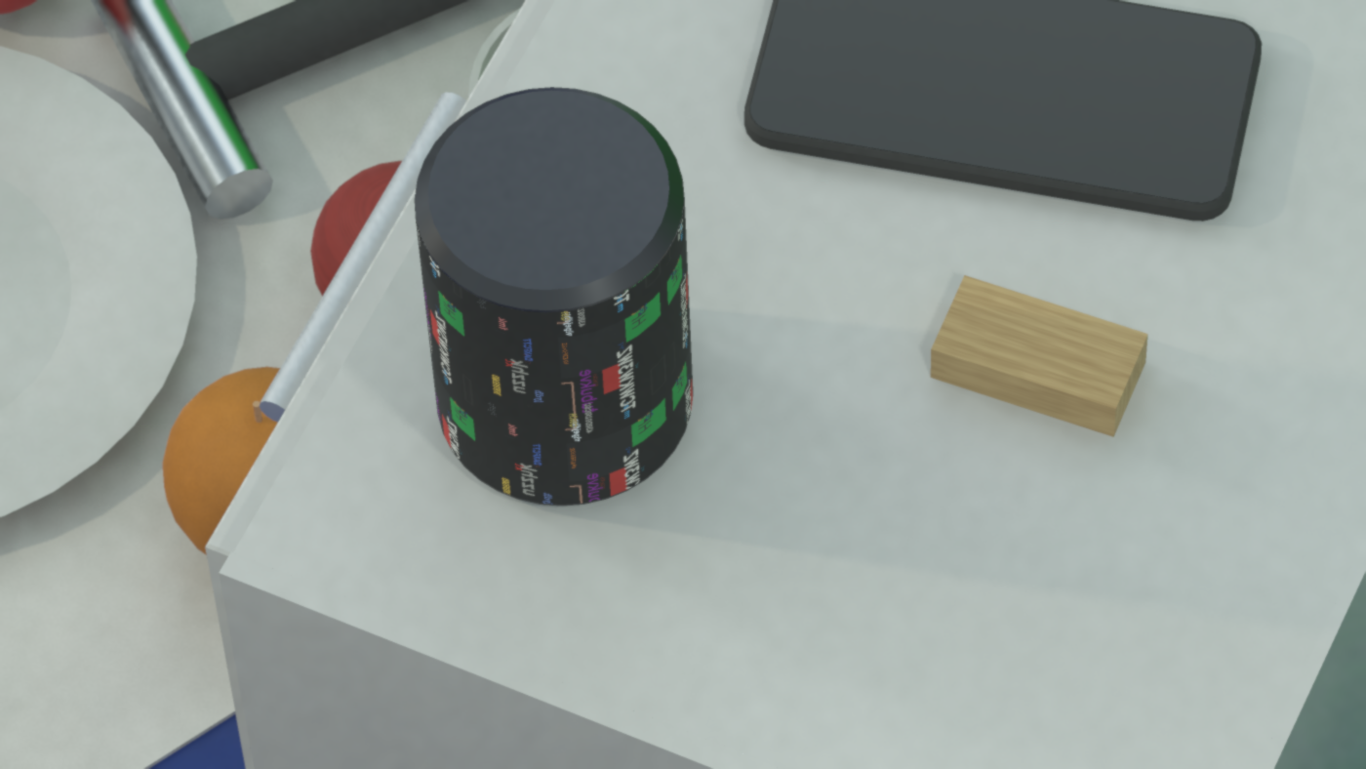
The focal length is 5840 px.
grip width for the block: 0.03 m
the block actual length: 0.06 m
Distance (the block seen at (1038, 355), the phone seen at (1016, 96)): 0.10 m
the can seen at (556, 294) width across: 0.07 m
